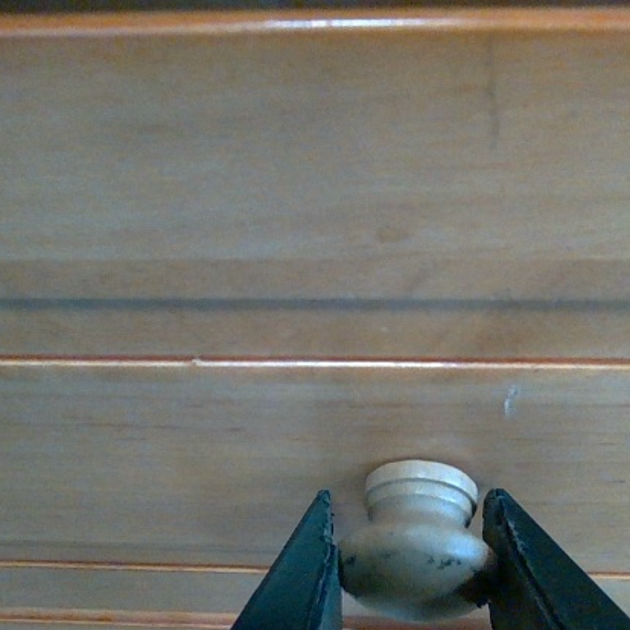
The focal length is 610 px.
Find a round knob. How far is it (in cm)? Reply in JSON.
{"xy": [413, 566], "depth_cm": 8.3}
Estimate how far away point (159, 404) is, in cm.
8.4
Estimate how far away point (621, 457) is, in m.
0.09
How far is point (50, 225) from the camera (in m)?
0.06
